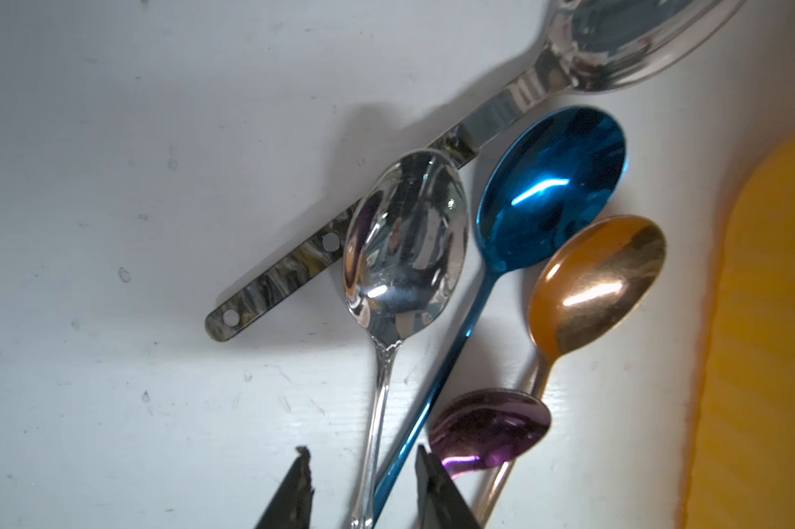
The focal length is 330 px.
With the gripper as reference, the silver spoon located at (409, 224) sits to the right.
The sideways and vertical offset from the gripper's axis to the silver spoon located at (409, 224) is 0.5 in right and 2.3 in up.
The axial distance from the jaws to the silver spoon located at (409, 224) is 1.3 in.
